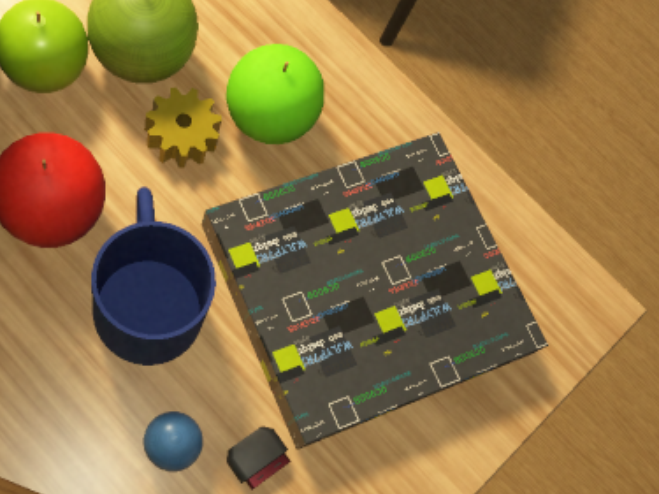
Order the spot at pixel (475, 122) and the gear near (192, 130) by distance to the camera: which is closest?
The gear near (192, 130)

What's the z-distance of the spot at pixel (417, 236) from the camera (meters)?
0.656 m

Which is closest to the camera between the plug near (257, 456) and the spot at pixel (438, 166)?
The plug near (257, 456)

Estimate how far from the lens the spot at pixel (169, 327) is. I need it in meters.
0.614 m

How far into the scene is the spot at pixel (334, 248), counting from the camera (meters)?
0.637 m

From the camera, how far is the spot at pixel (375, 489) (meters)?
0.615 m

0.4 m: is the spot at pixel (215, 146) farther than that from the camera? Reply YES or NO.
YES

